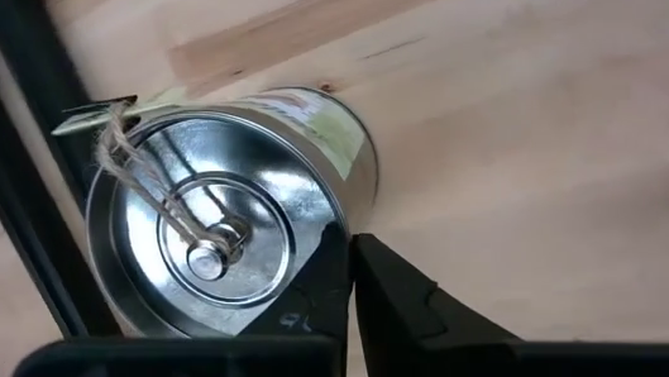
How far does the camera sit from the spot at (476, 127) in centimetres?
17.1 centimeters.

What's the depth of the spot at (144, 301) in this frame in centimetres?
13.7 centimeters.

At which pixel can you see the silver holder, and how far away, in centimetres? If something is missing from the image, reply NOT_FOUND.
(225, 232), 12.0 centimeters

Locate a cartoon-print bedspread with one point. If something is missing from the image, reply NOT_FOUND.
NOT_FOUND

